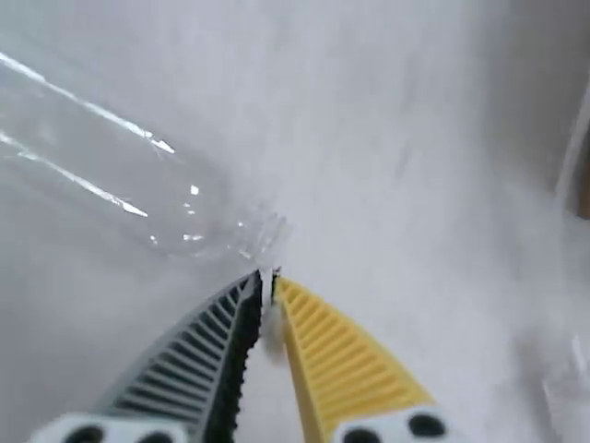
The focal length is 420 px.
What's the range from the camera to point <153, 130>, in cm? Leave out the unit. 14.2
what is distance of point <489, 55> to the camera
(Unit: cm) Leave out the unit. 13.2
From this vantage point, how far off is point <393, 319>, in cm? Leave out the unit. 14.6
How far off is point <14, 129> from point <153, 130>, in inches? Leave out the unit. 1.9
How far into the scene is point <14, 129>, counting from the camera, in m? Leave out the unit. 0.145
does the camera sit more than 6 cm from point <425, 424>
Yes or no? yes
